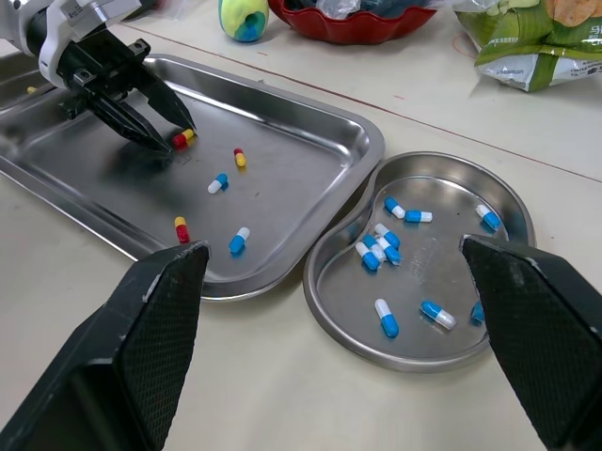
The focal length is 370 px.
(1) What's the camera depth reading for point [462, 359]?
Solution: 17.7cm.
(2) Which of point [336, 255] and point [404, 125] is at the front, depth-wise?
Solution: Point [336, 255].
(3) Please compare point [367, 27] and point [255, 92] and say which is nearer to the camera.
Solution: Point [255, 92].
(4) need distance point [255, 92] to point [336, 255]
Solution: 19.8cm.
